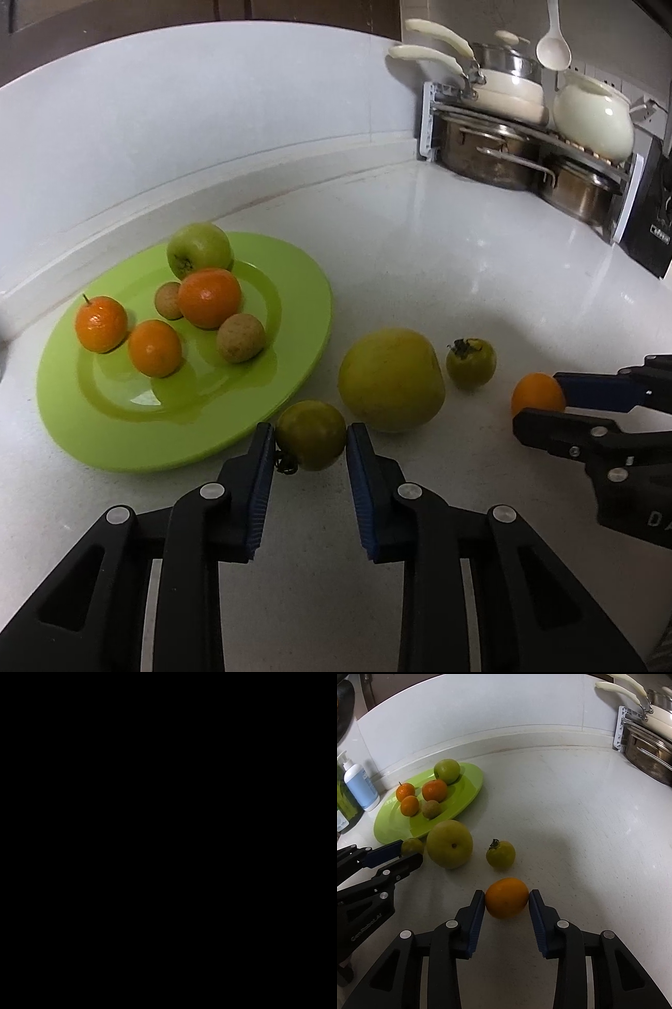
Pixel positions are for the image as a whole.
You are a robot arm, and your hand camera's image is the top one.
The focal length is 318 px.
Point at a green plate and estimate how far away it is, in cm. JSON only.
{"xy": [304, 320], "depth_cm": 19.0}
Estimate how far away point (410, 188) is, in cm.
39.5
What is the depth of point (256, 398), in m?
0.15
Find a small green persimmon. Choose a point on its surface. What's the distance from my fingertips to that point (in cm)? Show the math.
Where the fingertips would meet: at (309, 434), depth ~ 13.1 cm
Small green persimmon: at (311, 433), depth ~ 11.4 cm
Forward = object depth - fingertip depth = 11.4 - 13.1 = -1.7 cm
Right of the fingertips ~ 0.1 cm
Down from the fingertips ~ -0.5 cm
Straight-line distance = sqrt(forward**2 + right**2 + down**2) = sqrt((-1.7)**2 + 0.1**2 + (-0.5)**2) = 1.8 cm
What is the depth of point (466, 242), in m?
0.29
